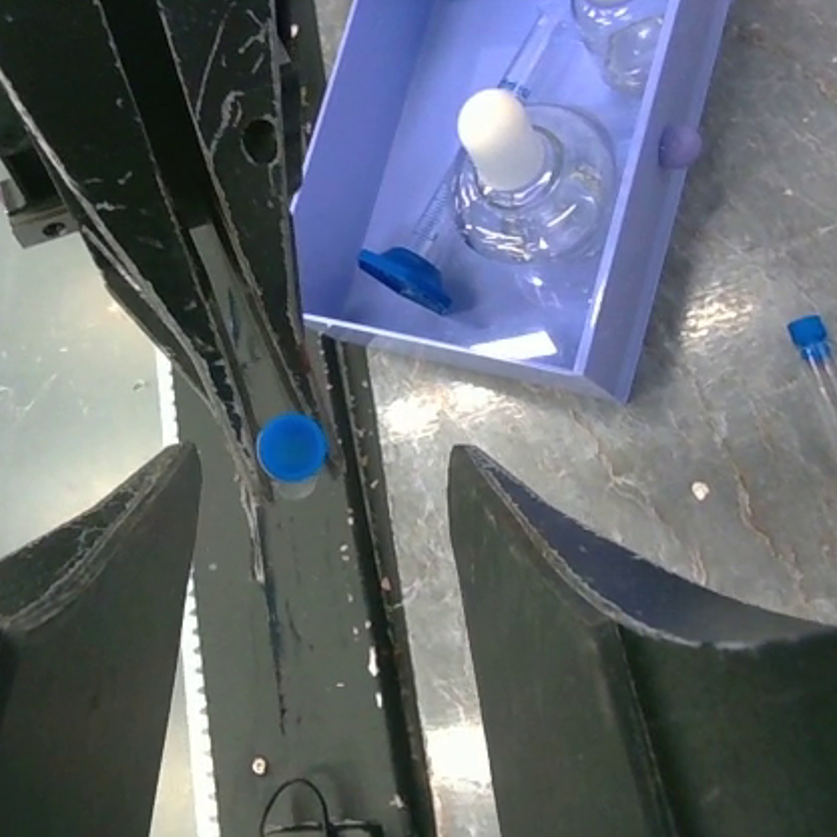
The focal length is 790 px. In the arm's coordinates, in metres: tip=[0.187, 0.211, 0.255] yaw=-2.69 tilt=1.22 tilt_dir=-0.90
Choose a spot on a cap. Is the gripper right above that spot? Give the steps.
Cap: pixel (292, 448)
Going straight down, the gripper lands at: (323, 466)
Gap right in the image ≈ -0.004 m
Gap up in the image ≈ 0.003 m
Image right, in the arm's axes = (cos(yaw), sin(yaw)) = (cos(-2.69), sin(-2.69)) = (-0.900, -0.436)
Image up, in the arm's axes = (-sin(yaw), cos(yaw)) = (0.436, -0.900)
Move = gap right * image right + gap up * image up = -0.004 * (-0.900, -0.436) + 0.003 * (0.436, -0.900) = (0.005, -0.001) m
Target = tip + move = (0.187, 0.211) + (0.005, -0.001) = (0.192, 0.210) m
Length of the move = sqrt(0.005^2 + (-0.001)^2) = 0.005 m
Lined up (within 0.02 m)? 0.005 < 0.02, so yes
